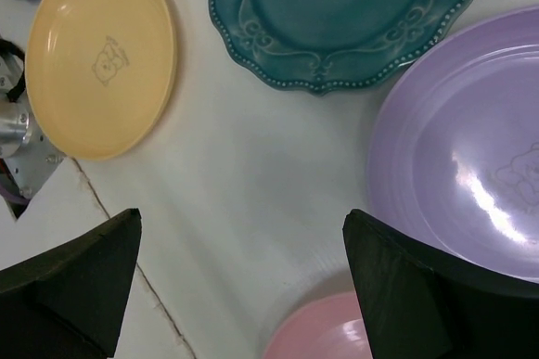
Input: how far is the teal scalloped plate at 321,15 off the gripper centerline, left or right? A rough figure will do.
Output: 6 cm right
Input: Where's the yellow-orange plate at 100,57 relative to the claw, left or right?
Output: left
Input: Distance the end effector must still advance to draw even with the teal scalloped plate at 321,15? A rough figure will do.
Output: about 19 cm
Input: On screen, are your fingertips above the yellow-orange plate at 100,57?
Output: no
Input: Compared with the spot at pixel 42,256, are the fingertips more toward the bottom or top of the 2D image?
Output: top
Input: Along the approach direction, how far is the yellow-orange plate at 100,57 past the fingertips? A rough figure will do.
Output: about 25 cm
